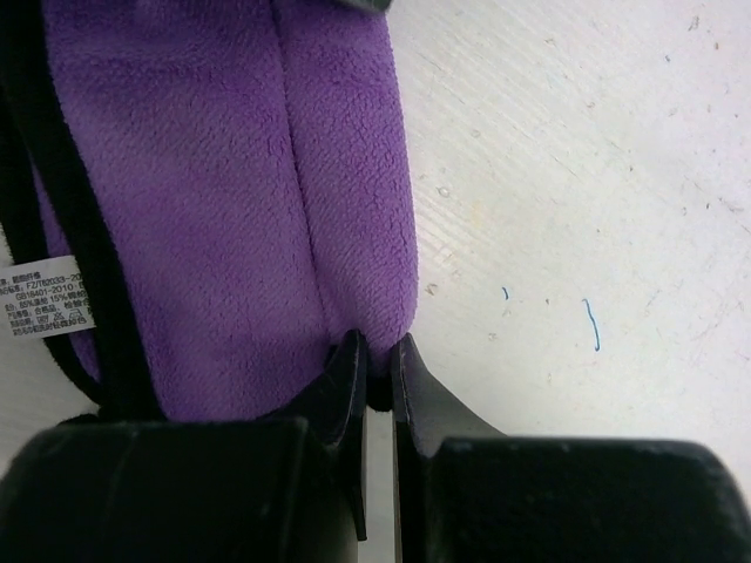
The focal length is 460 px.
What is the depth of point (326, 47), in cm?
12.7
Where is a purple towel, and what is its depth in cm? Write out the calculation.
Pixel: (235, 176)
Edges: (103, 215), (407, 170)
Span in pixels = sqrt((407 - 103)^2 + (215 - 170)^2) = 307 px
Real span: about 8.7 cm
Distance = focal length * real span / span in pixels = 460 * 8.7 / 307 = 13.0 cm
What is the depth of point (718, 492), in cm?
3.1
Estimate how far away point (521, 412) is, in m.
0.189
